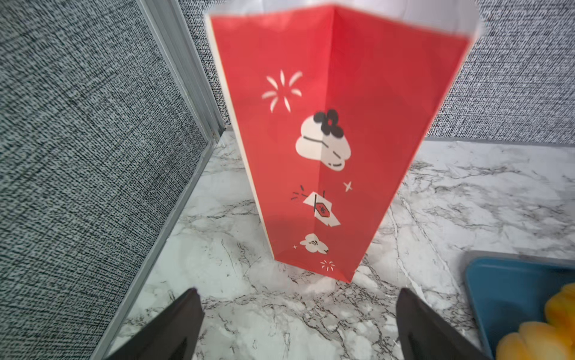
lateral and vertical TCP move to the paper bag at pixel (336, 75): right by 2 cm / up by 9 cm
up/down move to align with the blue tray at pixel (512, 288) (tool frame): down by 12 cm
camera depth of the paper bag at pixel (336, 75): 9 cm
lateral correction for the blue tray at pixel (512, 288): right
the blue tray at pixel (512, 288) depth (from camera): 23 cm
